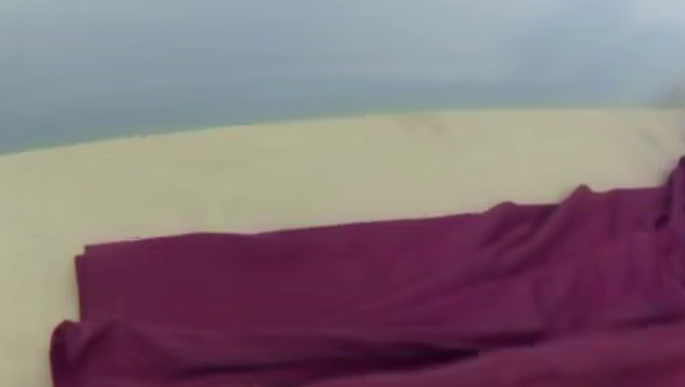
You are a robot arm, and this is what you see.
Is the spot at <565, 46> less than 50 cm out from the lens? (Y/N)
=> N
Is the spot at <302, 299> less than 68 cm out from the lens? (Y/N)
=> Y
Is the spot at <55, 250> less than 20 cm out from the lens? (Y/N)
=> N
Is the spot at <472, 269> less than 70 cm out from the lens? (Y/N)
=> Y
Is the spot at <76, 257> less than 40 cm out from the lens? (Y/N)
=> Y
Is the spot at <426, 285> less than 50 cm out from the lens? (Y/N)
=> Y
